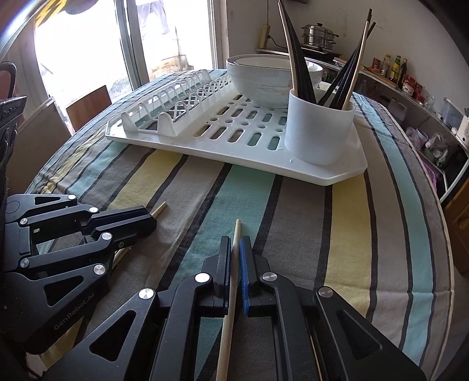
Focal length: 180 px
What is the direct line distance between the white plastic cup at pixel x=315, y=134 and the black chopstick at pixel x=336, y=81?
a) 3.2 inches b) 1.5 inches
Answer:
a
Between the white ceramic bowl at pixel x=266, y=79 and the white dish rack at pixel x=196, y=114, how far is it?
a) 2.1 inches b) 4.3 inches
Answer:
b
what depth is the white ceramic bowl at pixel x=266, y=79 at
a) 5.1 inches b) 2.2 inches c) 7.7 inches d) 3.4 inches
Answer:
c
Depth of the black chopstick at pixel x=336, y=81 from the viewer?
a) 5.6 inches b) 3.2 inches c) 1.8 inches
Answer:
a
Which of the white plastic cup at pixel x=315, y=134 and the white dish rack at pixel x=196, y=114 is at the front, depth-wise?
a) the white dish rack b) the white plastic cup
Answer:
b
